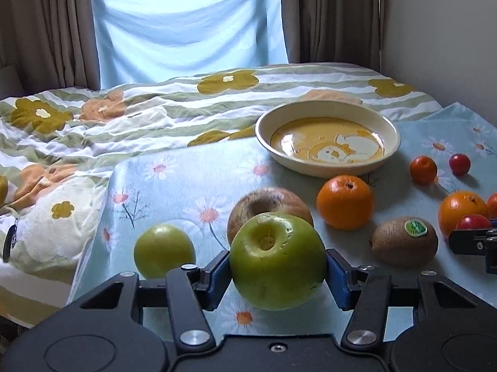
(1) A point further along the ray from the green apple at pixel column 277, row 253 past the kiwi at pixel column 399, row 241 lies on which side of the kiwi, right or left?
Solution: right
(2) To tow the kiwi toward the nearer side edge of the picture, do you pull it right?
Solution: yes
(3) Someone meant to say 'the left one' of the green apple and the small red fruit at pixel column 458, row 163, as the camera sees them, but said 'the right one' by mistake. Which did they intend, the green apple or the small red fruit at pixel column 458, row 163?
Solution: the green apple
